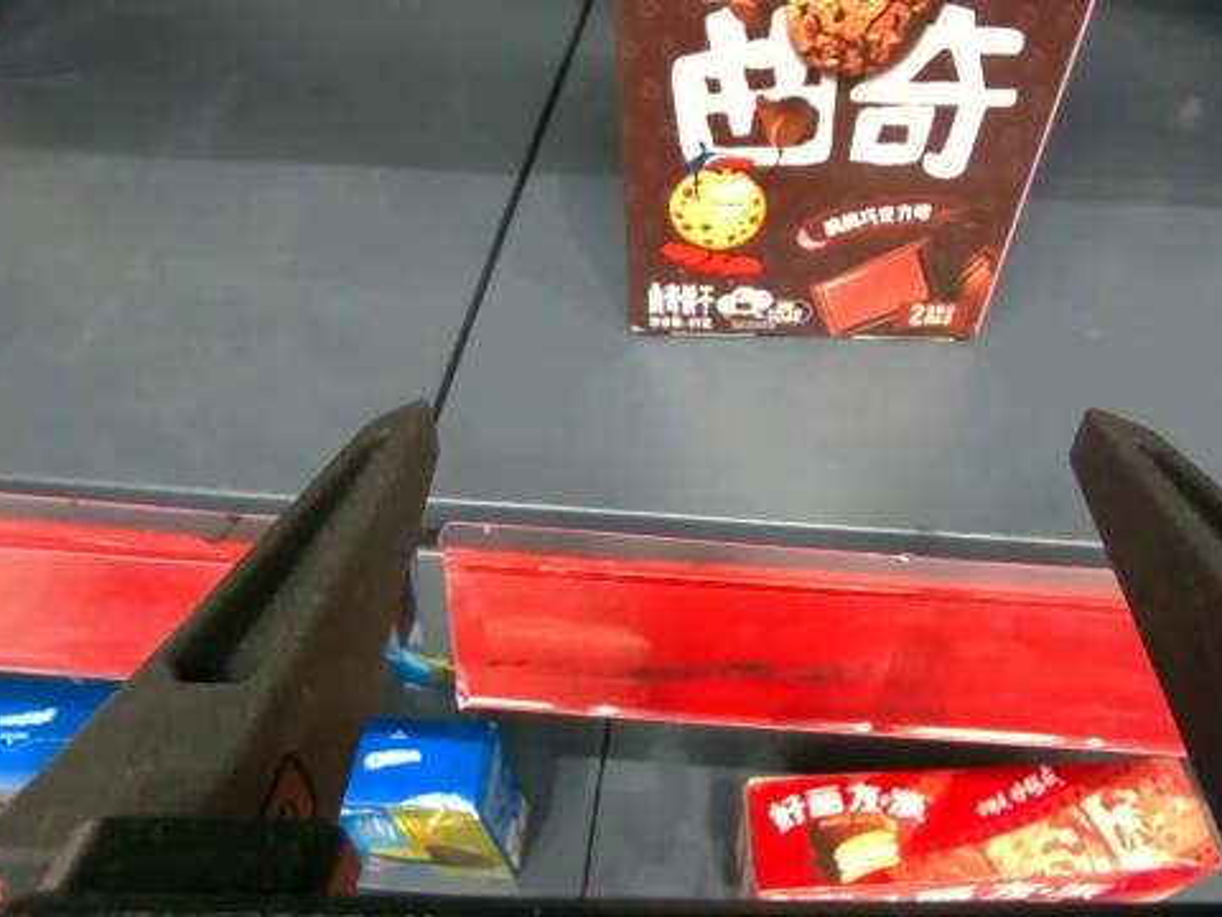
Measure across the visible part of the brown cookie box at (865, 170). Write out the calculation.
Real span: about 9.1 cm
Edges: (625, 170), (1034, 170)
Apparent span = 1034 - 625 = 409 px
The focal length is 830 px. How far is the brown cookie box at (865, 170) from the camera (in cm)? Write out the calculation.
Depth = focal length * real span / apparent span = 830 * 9.1 / 409 = 18.5 cm
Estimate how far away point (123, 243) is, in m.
0.24
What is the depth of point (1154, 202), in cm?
26.1
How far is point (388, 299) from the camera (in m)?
0.23
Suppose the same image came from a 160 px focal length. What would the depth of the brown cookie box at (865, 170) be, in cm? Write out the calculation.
Depth = focal length * real span / apparent span = 160 * 9.1 / 409 = 3.6 cm
